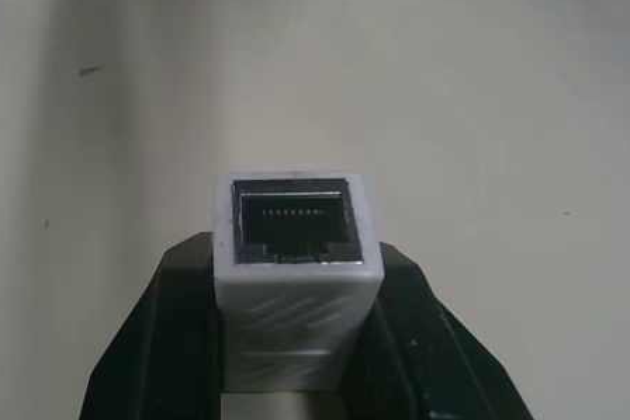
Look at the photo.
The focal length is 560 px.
Does a 0.04 m opening suffice to grasp the white coupler across its width? Yes or no? Yes.
